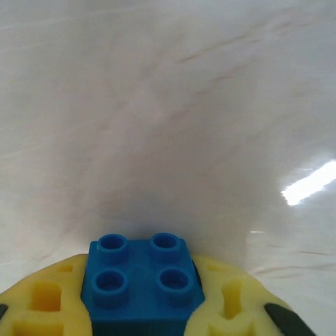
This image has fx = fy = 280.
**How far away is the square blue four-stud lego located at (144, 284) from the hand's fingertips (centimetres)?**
About 2.0 centimetres straight-line.

